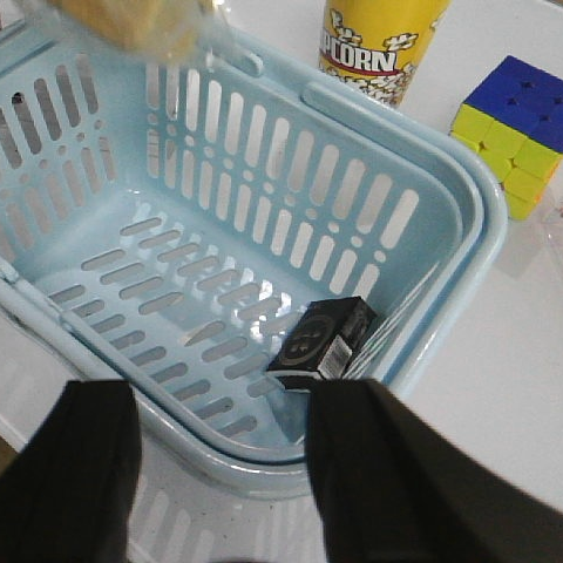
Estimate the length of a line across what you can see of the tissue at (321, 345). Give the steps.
Real size: about 8.1 cm
Opposite edges: (291, 389), (356, 297)
Size in pixels = sqrt((356 - 291)^2 + (389 - 297)^2) = 113 px
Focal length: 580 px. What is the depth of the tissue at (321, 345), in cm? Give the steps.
Depth = focal length * real size / size in pixels = 580 * 8.1 / 113 = 41.6 cm
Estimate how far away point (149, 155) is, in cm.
49.8
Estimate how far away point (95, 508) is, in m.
0.078
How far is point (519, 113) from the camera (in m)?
0.481
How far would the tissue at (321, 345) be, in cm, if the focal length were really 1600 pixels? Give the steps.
Depth = focal length * real size / size in pixels = 1600 * 8.1 / 113 = 114.7 cm
